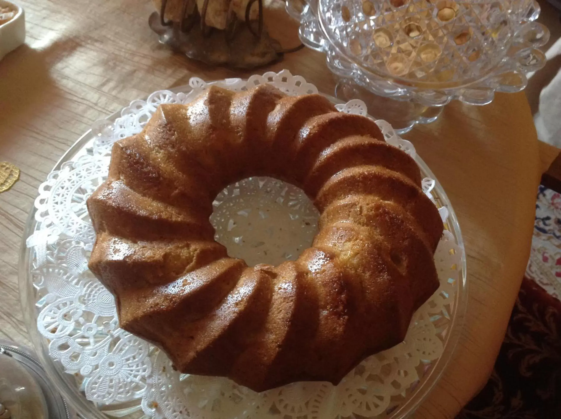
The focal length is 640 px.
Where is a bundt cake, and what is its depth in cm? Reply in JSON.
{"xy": [264, 298], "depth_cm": 43.3}
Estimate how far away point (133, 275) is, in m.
0.44
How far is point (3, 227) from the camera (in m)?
0.54
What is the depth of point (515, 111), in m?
0.62
